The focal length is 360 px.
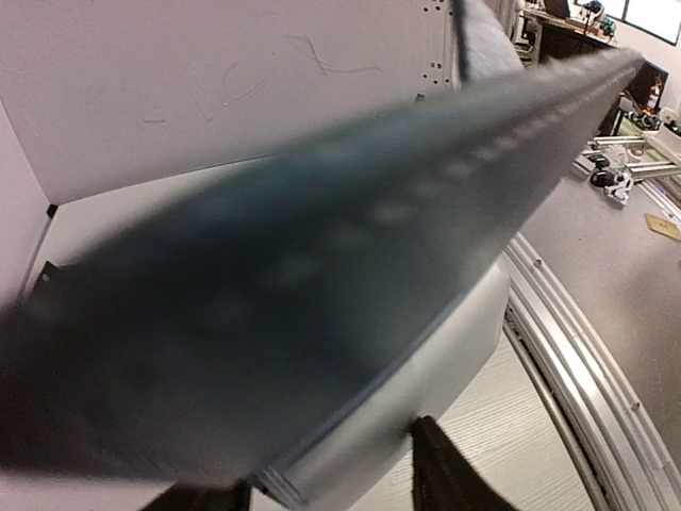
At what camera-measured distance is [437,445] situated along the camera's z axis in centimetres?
7.4

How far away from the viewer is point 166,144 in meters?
0.658

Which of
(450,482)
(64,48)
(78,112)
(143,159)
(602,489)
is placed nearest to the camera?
(450,482)

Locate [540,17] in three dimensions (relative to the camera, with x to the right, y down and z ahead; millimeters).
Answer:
(1670, -1847, 2150)

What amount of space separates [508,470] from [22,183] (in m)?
0.916

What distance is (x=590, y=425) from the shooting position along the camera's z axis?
299 millimetres

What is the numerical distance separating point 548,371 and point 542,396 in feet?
0.108

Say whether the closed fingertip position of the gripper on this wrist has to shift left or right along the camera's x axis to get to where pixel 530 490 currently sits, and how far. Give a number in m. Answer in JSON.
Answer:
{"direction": "right", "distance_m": 0.200}

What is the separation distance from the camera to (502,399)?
34.5 cm

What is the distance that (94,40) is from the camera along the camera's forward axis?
0.475 m

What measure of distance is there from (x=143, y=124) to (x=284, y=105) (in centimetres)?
28.4

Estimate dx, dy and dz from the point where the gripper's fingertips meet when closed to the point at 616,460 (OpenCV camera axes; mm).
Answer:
(312, 177, 169)

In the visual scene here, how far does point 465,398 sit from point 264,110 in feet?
1.989

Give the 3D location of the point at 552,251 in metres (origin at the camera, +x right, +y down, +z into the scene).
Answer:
(0.337, 0.003, 0.481)

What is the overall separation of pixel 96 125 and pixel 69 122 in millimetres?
60

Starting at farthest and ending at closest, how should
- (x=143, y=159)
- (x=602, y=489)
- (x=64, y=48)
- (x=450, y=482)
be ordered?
(x=143, y=159), (x=64, y=48), (x=602, y=489), (x=450, y=482)

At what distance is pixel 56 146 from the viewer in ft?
1.893

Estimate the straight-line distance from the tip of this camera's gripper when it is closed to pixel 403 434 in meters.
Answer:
0.024

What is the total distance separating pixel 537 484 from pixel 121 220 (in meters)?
0.721

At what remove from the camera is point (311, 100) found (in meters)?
0.684

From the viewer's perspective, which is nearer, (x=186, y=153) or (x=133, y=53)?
(x=133, y=53)

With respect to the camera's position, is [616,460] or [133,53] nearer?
[616,460]

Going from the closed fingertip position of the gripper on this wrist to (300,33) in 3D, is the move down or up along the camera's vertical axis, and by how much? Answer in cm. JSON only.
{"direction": "up", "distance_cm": 44.8}

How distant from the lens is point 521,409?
334 mm

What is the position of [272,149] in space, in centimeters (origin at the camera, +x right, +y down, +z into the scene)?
(-12.0, -20.9, 73.6)

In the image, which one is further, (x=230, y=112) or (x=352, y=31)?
(x=230, y=112)

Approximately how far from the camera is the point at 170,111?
617 millimetres
